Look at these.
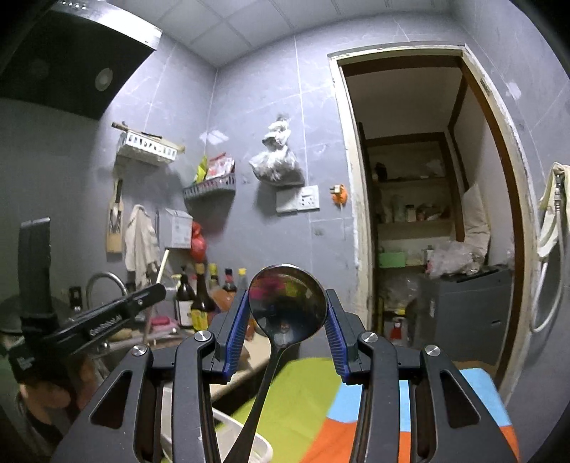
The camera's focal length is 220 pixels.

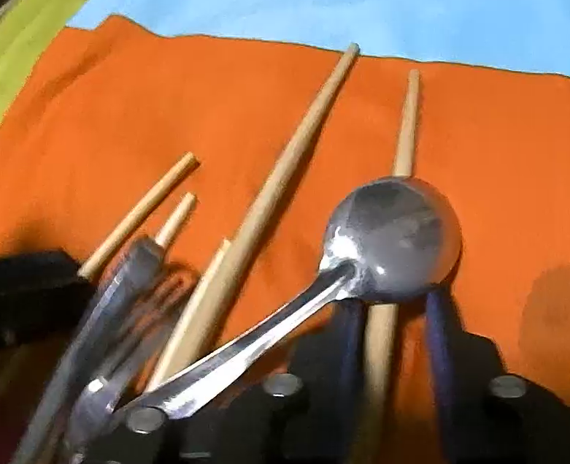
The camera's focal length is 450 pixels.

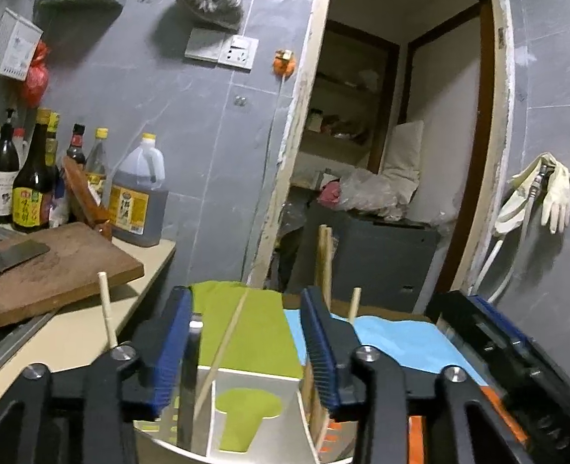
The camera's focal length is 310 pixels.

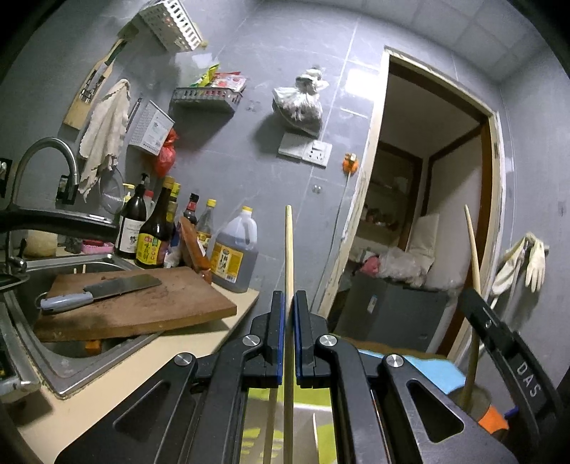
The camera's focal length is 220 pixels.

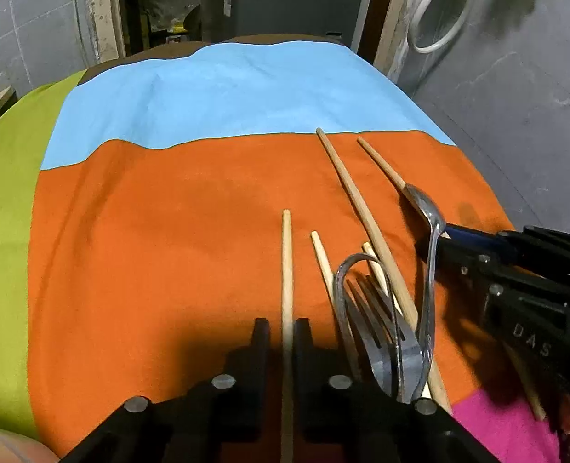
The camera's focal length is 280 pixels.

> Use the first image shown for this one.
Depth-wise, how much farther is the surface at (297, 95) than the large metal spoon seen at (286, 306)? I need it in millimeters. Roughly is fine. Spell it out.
Seven hundred thirty-six millimetres
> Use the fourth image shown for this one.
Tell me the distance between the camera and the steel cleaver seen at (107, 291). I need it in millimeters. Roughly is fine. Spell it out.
Two hundred ninety-seven millimetres
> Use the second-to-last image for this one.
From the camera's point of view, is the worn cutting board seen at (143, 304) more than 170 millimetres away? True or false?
True
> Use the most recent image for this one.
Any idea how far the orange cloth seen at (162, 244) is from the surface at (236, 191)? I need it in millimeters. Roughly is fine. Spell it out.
Fifty-two millimetres
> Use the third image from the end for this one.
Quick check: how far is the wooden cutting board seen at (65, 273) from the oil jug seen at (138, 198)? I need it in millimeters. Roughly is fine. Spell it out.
Two hundred ninety-eight millimetres
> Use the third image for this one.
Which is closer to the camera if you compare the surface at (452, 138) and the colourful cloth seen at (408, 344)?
The colourful cloth seen at (408, 344)
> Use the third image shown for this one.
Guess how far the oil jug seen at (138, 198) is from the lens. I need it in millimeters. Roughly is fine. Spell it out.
Six hundred fifteen millimetres
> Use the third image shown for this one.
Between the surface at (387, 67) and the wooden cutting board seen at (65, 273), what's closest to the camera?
The wooden cutting board seen at (65, 273)
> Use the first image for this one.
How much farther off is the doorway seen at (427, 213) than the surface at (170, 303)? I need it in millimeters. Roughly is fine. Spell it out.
Eight hundred nine millimetres
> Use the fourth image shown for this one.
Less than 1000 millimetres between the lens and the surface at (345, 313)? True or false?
False
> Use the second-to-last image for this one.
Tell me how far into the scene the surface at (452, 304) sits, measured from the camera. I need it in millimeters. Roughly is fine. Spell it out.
Nine hundred eighty-four millimetres
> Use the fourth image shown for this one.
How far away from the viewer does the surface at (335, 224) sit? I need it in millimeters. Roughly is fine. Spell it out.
Seven hundred five millimetres
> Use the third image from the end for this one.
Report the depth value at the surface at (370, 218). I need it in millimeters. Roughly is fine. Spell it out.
One thousand two hundred ninety-six millimetres
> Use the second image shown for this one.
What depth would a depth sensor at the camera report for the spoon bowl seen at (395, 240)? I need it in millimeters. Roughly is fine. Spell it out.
One hundred fifteen millimetres
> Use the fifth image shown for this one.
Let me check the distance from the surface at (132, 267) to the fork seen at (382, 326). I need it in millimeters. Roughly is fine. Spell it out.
One hundred twenty-one millimetres
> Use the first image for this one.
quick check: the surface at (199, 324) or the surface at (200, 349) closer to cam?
The surface at (200, 349)
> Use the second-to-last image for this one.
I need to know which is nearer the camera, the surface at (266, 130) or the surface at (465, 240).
The surface at (266, 130)
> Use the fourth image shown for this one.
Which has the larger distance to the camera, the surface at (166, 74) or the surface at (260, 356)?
The surface at (166, 74)
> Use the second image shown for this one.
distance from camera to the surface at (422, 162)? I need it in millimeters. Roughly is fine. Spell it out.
One hundred thirty-seven millimetres
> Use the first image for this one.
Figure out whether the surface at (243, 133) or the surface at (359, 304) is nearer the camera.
The surface at (359, 304)
